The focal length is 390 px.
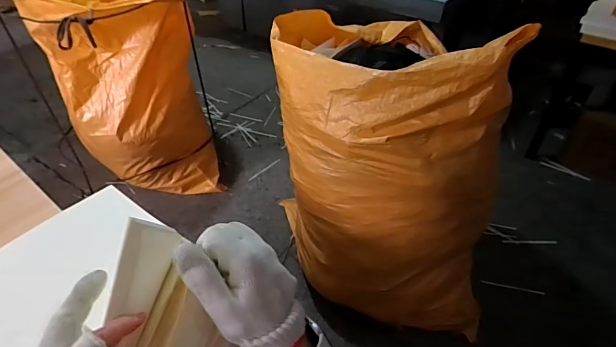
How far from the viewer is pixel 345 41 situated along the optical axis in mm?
1573

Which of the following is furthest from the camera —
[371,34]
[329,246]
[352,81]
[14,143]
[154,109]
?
[14,143]

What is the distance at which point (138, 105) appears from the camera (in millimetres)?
1665

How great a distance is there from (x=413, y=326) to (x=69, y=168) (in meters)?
1.955

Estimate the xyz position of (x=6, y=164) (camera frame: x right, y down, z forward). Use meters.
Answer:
(-0.809, -0.025, 1.005)

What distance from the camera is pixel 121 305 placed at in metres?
0.289

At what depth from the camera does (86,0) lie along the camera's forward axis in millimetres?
1923

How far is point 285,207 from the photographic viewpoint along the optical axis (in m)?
1.928

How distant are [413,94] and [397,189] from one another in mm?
294

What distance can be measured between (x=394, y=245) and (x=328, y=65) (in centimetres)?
64.1

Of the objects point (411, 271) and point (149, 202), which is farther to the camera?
point (149, 202)

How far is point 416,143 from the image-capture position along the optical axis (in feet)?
3.668

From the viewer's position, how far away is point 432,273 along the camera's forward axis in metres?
1.438

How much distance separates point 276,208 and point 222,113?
975 mm

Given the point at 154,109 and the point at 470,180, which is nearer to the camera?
the point at 470,180

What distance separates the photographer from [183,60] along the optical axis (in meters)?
1.742

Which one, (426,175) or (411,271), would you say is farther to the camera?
(411,271)

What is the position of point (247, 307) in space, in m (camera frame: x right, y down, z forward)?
(-0.048, 0.105, 0.299)

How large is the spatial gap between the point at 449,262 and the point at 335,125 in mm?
698

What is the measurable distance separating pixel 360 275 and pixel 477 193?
1.624 feet

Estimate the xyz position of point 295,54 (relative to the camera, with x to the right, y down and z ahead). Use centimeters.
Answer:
(-3.9, -38.0, 123.2)

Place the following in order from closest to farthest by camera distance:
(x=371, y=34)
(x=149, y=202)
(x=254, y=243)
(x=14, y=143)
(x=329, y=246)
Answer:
(x=254, y=243), (x=329, y=246), (x=371, y=34), (x=149, y=202), (x=14, y=143)

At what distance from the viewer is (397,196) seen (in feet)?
3.913
